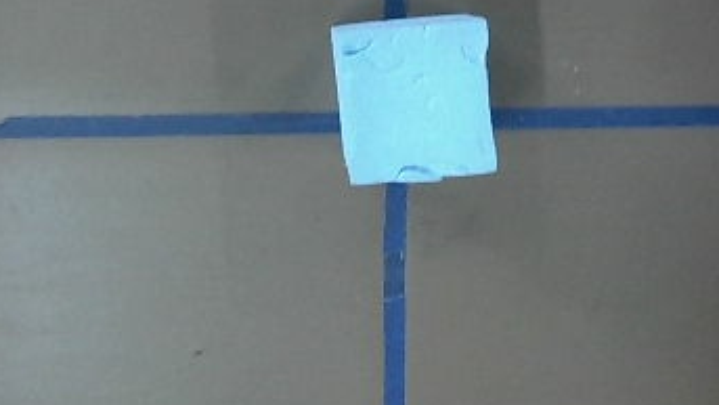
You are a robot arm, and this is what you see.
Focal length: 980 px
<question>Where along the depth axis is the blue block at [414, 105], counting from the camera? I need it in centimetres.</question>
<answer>38.1 centimetres.</answer>
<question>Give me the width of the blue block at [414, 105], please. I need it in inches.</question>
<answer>2.3 inches.</answer>
